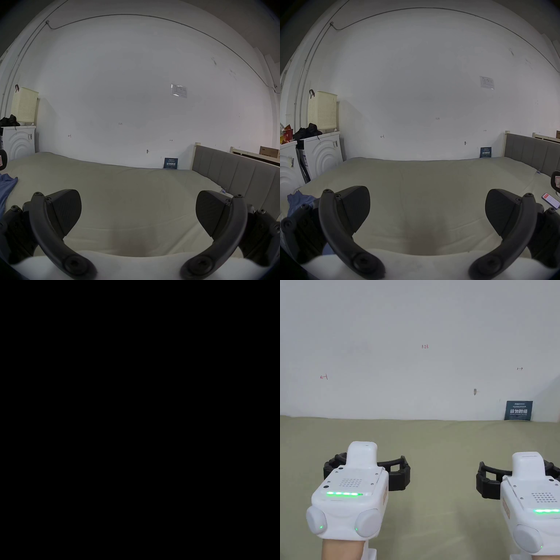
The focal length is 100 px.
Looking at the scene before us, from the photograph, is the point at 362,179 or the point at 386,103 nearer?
the point at 362,179

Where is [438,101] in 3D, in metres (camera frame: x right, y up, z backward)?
(0.207, 0.426, -1.084)

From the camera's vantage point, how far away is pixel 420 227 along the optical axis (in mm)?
318

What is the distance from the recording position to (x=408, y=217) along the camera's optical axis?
0.37m

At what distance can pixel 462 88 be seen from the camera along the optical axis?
1.04 meters

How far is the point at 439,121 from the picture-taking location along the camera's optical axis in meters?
1.12

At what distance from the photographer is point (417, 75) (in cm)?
104.6

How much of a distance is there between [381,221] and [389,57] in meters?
1.58

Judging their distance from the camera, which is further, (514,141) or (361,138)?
(361,138)

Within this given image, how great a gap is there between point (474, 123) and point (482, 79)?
0.60 metres

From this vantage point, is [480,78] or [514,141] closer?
[514,141]

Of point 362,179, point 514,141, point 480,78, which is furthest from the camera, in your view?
point 480,78

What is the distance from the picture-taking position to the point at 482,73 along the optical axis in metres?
0.99

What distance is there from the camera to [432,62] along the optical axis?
3.308ft

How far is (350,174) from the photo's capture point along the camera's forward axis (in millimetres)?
733

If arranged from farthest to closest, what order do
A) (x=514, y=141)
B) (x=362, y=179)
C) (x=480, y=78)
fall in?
(x=480, y=78) > (x=514, y=141) > (x=362, y=179)

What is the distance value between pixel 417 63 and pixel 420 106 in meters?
0.55

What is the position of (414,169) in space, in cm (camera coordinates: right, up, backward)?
(-4.6, -26.2, -88.4)

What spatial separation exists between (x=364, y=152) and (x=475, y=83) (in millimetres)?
1645

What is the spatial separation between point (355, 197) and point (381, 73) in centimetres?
138.2

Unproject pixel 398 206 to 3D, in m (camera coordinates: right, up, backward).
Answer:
(-0.114, -0.329, -0.441)

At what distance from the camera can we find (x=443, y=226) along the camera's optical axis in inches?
12.35

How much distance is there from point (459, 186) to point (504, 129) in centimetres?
110.8
